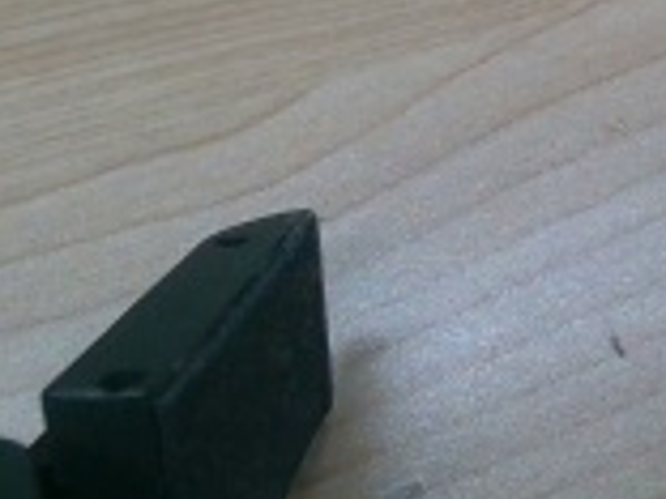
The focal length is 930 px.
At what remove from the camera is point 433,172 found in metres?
0.120

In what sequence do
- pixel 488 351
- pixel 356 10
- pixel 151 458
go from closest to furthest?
pixel 151 458, pixel 488 351, pixel 356 10

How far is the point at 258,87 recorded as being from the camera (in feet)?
0.431

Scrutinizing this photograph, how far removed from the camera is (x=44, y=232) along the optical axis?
127mm

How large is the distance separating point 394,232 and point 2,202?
51 millimetres

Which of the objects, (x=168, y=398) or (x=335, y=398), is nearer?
(x=168, y=398)

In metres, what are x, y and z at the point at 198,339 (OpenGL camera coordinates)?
(-0.009, -0.006, -0.070)

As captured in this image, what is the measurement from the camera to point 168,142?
5.11 inches

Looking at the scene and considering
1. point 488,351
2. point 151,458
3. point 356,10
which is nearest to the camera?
point 151,458

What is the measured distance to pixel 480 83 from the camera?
12.5cm

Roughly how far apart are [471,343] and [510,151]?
27mm

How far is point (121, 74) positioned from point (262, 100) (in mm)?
21

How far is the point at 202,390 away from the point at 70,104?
79mm

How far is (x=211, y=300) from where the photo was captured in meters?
0.075

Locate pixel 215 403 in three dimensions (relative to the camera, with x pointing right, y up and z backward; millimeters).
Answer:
(-8, -11, -69)

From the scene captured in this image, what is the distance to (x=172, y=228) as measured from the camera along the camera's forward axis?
0.406 ft

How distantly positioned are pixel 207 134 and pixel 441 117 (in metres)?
0.031

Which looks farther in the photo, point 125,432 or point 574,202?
point 574,202

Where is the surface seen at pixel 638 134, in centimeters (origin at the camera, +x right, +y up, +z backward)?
(4.0, 1.5, -11.6)

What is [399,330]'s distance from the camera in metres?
0.111

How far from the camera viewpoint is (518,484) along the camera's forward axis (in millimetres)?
100
